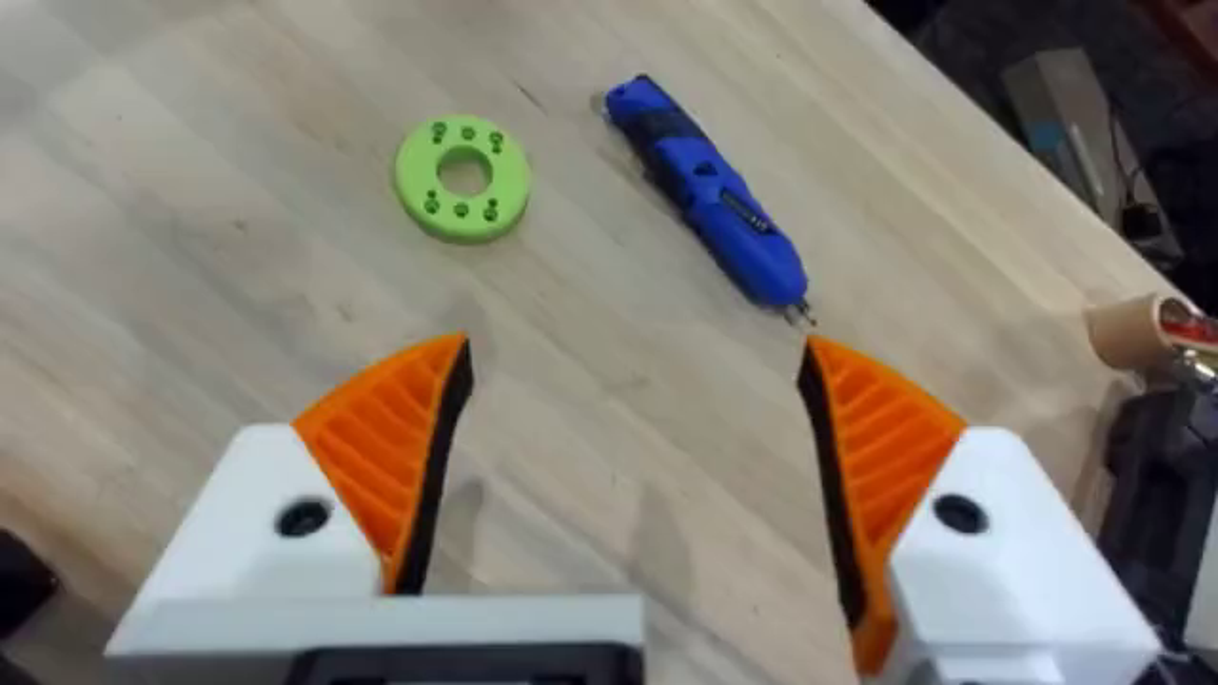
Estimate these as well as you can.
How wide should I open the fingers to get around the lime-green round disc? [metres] 0.089 m
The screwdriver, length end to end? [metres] 0.229 m
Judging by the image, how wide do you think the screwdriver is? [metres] 0.049 m
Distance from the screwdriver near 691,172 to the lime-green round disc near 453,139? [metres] 0.167 m
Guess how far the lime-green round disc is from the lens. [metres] 0.474 m
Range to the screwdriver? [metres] 0.497 m
